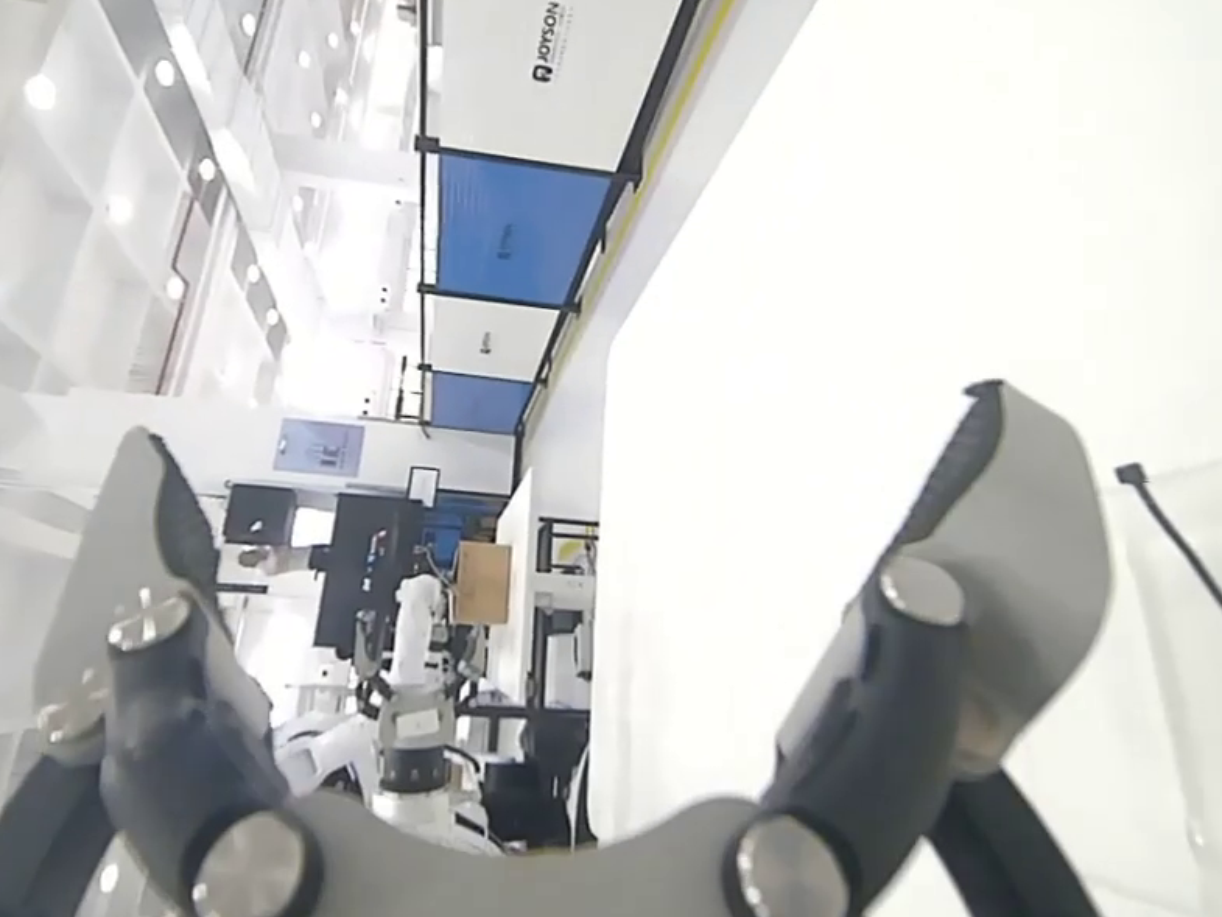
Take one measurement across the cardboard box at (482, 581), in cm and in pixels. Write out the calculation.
Actual size: about 22.6 cm
Endpoints: (479, 623), (485, 544)
Apparent size = sqrt((485 - 479)^2 + (623 - 544)^2) = 79 px
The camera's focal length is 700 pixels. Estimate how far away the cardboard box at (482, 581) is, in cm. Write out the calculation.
Distance from the camera = focal length * actual size / apparent size = 700 * 22.6 / 79 = 200.3 cm
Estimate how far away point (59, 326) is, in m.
3.74
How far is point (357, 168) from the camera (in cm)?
521.5
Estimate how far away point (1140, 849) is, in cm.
19.6
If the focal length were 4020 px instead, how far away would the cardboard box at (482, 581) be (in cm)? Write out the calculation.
Distance from the camera = focal length * actual size / apparent size = 4020 * 22.6 / 79 = 1150.0 cm
